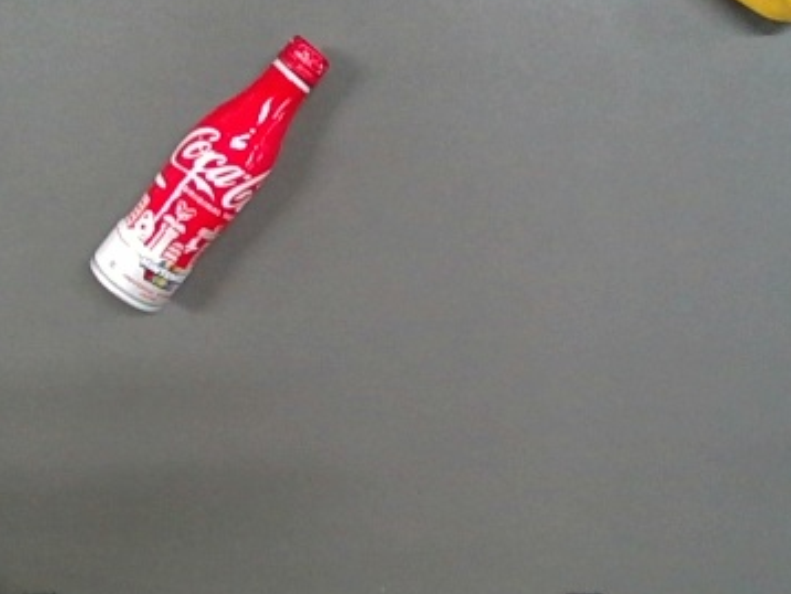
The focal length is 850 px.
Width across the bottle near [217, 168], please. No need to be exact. About 5 cm across.
